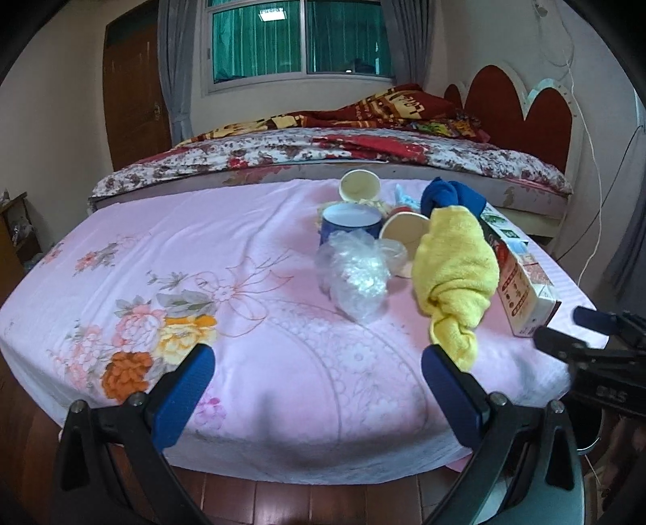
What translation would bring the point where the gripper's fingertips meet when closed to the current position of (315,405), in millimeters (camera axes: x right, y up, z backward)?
(0, -55, -24)

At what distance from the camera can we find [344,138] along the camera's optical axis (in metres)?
0.60

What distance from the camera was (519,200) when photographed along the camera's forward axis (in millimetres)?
636

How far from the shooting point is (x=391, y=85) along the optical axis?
1567mm

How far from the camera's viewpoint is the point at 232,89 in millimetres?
1553

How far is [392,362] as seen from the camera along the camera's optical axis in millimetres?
178

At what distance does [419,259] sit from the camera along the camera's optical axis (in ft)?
0.68

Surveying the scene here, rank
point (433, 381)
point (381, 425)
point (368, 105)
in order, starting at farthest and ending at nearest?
1. point (368, 105)
2. point (381, 425)
3. point (433, 381)

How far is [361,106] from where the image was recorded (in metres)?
1.42

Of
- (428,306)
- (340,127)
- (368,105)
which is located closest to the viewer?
(428,306)

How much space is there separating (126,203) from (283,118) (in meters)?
1.02

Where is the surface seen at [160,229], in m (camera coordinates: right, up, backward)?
(-0.291, 0.086, -0.393)

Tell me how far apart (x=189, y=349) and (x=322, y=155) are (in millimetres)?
570

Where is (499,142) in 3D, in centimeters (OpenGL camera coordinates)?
(108.5, 78.2, -99.9)

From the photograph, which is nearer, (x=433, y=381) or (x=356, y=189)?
(x=433, y=381)

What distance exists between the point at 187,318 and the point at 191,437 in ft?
0.39

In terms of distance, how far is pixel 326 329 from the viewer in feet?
0.69

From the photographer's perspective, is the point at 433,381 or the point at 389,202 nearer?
the point at 433,381

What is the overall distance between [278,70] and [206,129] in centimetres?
80.5

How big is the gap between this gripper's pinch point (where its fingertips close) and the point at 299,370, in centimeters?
6.1

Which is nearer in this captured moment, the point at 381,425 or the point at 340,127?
the point at 381,425

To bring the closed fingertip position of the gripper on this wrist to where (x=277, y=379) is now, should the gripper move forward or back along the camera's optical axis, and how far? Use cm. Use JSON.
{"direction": "forward", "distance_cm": 4.1}

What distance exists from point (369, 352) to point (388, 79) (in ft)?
7.45

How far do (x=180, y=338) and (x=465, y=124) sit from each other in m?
1.71

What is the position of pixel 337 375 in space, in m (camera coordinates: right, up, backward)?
(0.016, -0.074, -0.172)

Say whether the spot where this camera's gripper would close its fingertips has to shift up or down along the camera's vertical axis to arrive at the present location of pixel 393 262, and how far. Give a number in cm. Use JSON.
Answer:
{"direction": "up", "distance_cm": 4.7}

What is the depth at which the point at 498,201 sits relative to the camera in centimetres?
64.5
